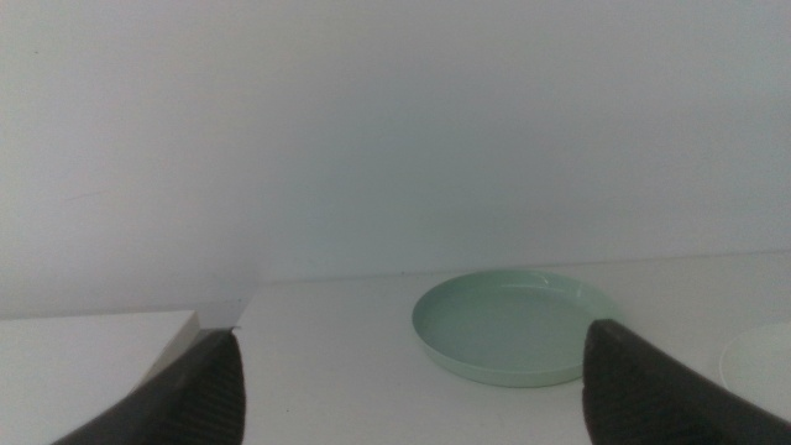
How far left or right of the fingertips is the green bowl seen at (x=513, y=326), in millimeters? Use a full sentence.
In the left-right direction, the green bowl seen at (x=513, y=326) is displaced from the claw by 104 mm to the right.
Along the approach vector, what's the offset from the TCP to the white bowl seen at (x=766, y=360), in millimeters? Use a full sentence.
The fingertips would draw even with the white bowl seen at (x=766, y=360) after a forward move of 259 mm.
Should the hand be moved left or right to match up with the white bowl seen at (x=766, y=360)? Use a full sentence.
The white bowl seen at (x=766, y=360) lies to the gripper's right.
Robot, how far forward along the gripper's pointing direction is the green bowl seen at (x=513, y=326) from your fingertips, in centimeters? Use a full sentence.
The approach depth from the fingertips to the green bowl seen at (x=513, y=326) is about 34.1 cm.
